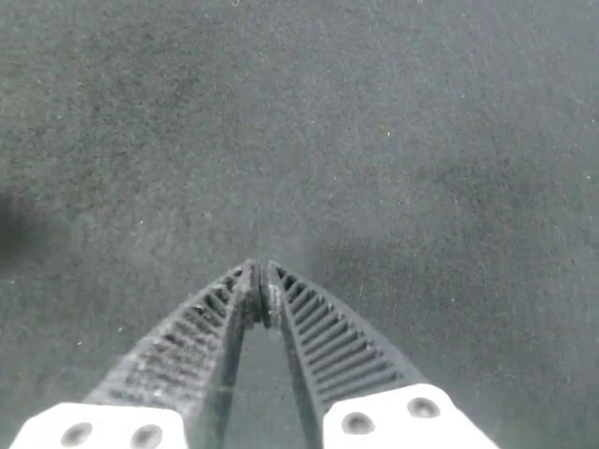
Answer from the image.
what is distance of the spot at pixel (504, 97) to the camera 8.4 inches
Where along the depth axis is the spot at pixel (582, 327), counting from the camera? 7.1 inches
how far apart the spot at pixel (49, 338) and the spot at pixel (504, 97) 9.0 inches
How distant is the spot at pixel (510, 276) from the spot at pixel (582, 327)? 1.4 inches
